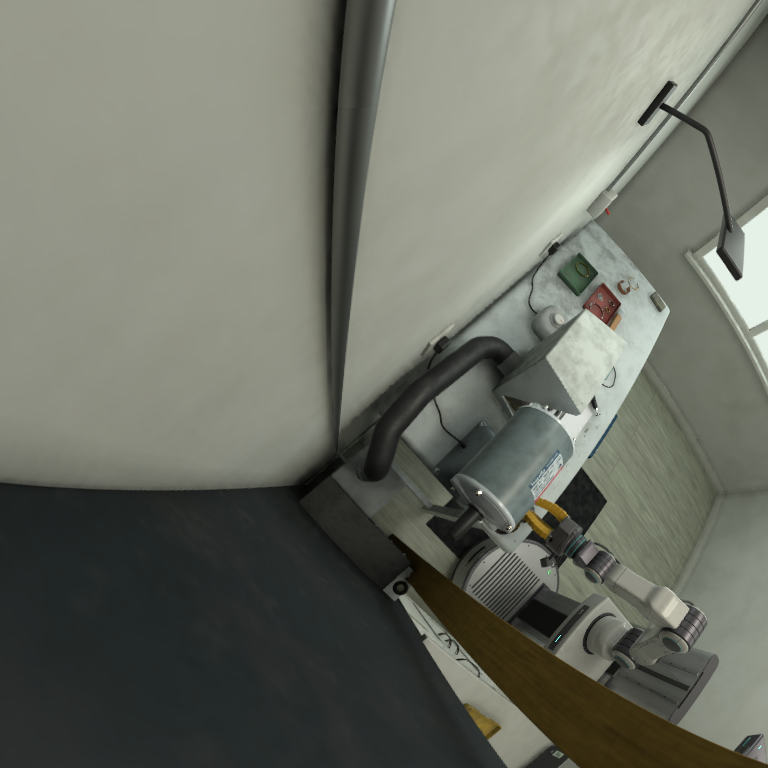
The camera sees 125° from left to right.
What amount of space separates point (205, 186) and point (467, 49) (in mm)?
127

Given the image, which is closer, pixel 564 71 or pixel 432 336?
pixel 564 71

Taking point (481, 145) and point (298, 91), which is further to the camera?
point (481, 145)

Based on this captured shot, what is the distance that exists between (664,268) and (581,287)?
1136 mm

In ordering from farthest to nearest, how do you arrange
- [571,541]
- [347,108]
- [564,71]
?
1. [571,541]
2. [564,71]
3. [347,108]

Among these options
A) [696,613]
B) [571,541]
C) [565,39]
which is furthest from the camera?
[571,541]

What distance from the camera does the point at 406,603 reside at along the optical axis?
50.32 inches

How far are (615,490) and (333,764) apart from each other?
2457 millimetres

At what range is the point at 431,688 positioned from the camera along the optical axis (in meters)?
0.434

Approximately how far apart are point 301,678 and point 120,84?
13.59 inches

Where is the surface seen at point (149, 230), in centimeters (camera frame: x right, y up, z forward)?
(-7.6, 4.9, 8.8)

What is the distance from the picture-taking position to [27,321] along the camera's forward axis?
0.069 m

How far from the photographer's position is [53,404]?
3.98 inches

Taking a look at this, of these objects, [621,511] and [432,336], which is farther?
[621,511]

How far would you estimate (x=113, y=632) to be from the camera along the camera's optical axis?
99 mm

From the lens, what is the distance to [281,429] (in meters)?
0.445

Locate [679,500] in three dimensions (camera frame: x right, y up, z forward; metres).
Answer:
(2.343, -0.924, 1.993)

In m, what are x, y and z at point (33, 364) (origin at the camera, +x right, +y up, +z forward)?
(-0.124, 0.007, 0.081)

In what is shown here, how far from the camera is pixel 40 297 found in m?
0.069

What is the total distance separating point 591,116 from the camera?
262 millimetres

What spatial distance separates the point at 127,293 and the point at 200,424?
159 mm

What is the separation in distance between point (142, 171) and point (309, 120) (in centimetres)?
6.0

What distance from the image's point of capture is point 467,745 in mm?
280
